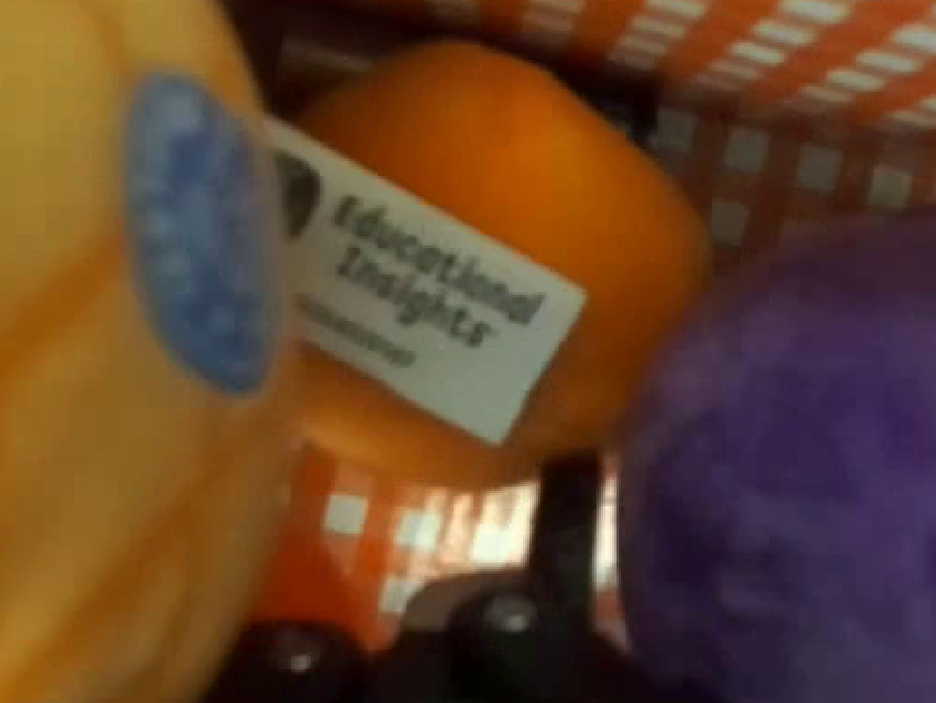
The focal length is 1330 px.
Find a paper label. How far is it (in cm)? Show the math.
Position in the image: (428, 305)
Endpoints: (346, 362), (432, 207)
Size in pixels = √((432 − 346)² + (362 − 207)²) = 177 px
Actual size ≈ 1.8 cm
Distance from the camera = focal length × actual size / size in pixels = 1330 × 1.8 / 177 = 13.5 cm
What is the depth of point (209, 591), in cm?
9.0
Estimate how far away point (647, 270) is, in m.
0.14
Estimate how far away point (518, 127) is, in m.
0.14
